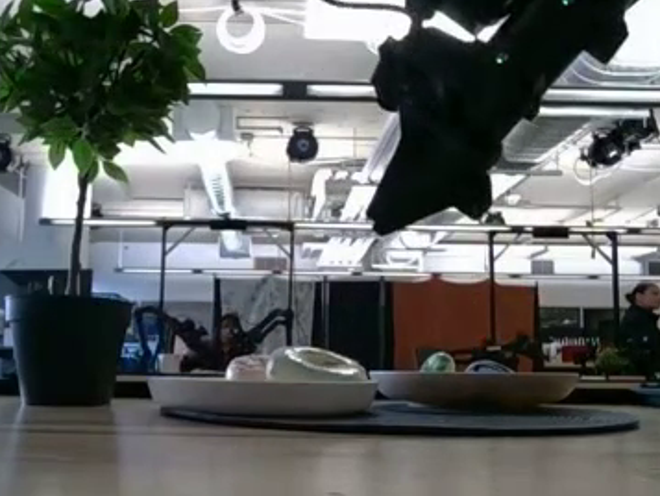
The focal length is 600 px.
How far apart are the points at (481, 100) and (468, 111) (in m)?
0.010
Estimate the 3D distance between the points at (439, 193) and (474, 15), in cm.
13.0
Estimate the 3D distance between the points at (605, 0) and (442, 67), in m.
0.183
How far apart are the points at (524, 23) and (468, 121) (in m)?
0.091
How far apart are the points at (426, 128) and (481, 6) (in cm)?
11.4
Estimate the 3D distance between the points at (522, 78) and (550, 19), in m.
0.043
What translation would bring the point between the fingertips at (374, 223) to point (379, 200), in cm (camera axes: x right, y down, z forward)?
0.1, -1.3, -1.7
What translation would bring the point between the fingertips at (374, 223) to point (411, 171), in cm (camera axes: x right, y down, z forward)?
2.1, -3.2, -2.6
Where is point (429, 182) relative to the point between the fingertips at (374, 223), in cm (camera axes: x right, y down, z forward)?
3.2, -2.3, -3.1
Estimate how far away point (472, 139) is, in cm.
41.9
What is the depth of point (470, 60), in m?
0.346
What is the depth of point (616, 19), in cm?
41.1
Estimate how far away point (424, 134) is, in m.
0.414
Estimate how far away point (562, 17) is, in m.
0.407
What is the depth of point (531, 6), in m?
0.415
